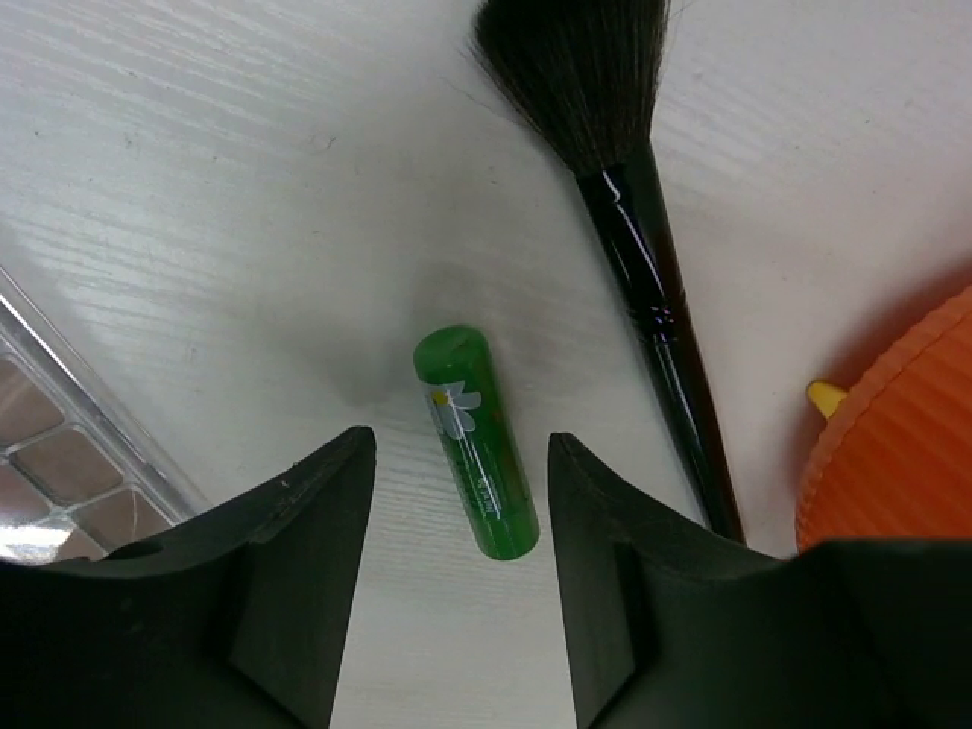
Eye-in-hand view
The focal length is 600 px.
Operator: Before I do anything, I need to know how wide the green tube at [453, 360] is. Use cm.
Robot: about 1.6 cm
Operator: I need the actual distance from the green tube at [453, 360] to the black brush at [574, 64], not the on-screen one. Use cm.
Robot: about 6.4 cm
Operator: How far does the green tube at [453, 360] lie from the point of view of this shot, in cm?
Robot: about 13.4 cm
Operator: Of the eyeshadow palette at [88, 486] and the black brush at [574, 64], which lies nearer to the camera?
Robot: the black brush
